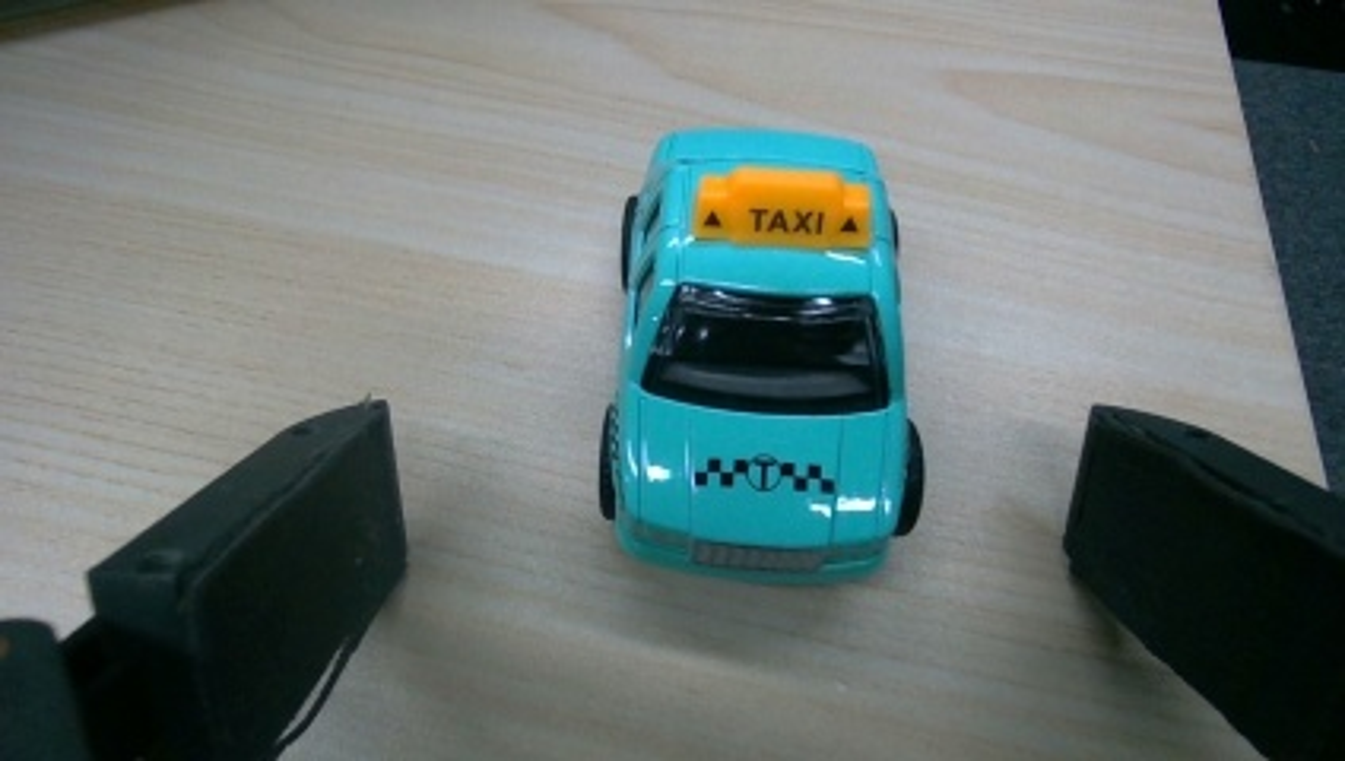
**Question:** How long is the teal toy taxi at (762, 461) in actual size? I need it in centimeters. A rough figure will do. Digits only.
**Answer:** 6

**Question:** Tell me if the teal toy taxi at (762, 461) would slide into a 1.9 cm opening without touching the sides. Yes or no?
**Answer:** no

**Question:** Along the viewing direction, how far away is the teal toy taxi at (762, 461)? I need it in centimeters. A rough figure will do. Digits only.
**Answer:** 8

